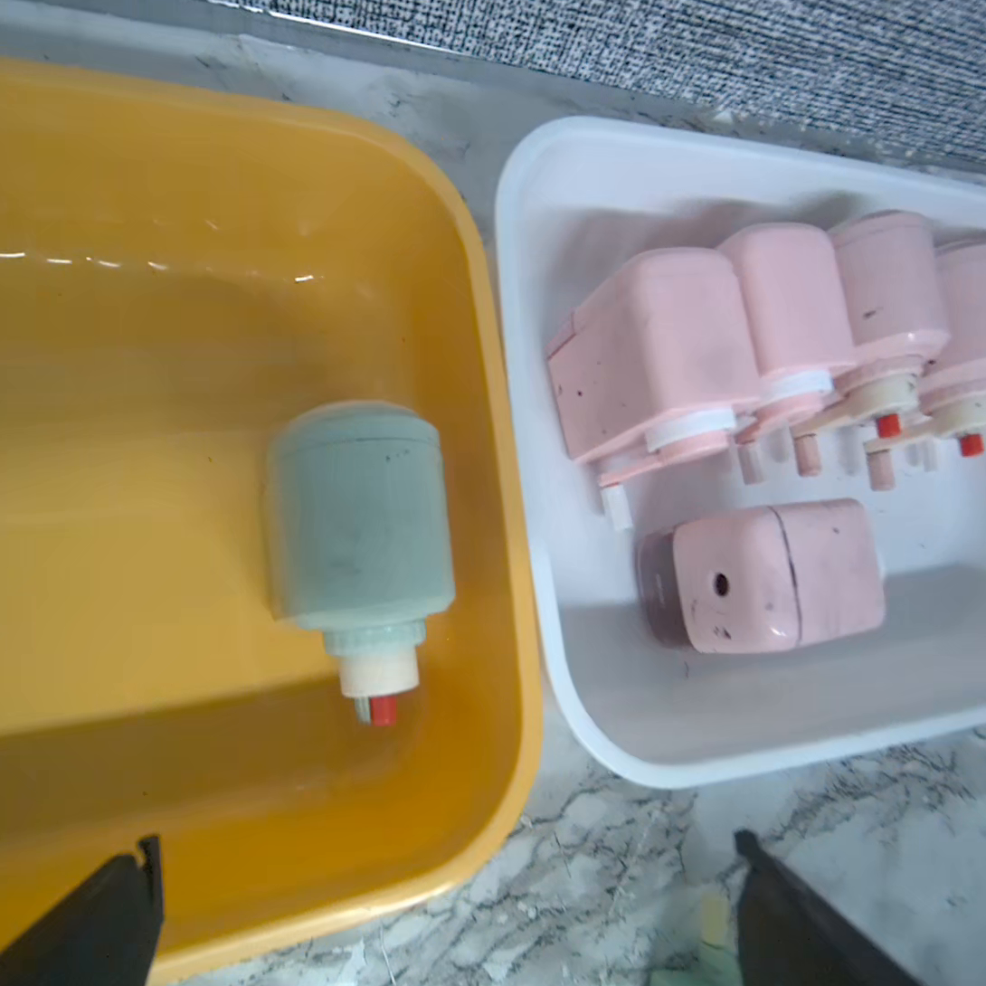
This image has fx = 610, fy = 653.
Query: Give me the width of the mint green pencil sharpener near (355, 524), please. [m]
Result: Roughly 0.057 m.
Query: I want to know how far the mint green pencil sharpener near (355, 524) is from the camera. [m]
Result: Roughly 0.176 m.
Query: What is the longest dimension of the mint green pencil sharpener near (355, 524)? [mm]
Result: Roughly 95 mm.
